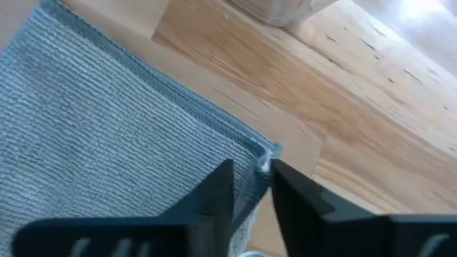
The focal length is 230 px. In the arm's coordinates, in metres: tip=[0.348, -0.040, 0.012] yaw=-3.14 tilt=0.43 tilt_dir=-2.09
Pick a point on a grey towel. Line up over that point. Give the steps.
Grey towel: pixel (115, 139)
Going straight down, the gripper lands at: (239, 162)
Error right in the image ~ -0.065 m
Error up in the image ~ 0.013 m
Image right, in the arm's axes = (cos(yaw), sin(yaw)) = (cos(-3.14), sin(-3.14)) = (-1.000, -0.002)
Image up, in the arm's axes = (-sin(yaw), cos(yaw)) = (0.002, -1.000)
Move = error right * image right + error up * image up = -0.065 * (-1.000, -0.002) + 0.013 * (0.002, -1.000) = (0.065, -0.013) m
Goal = tip + move = (0.348, -0.040) + (0.065, -0.013) = (0.413, -0.053) m
Length of the move = sqrt(0.065**2 + (-0.013)**2) = 0.066 m
Lined up before the move (within 0.02 m)? 0.066 >= 0.02, so no
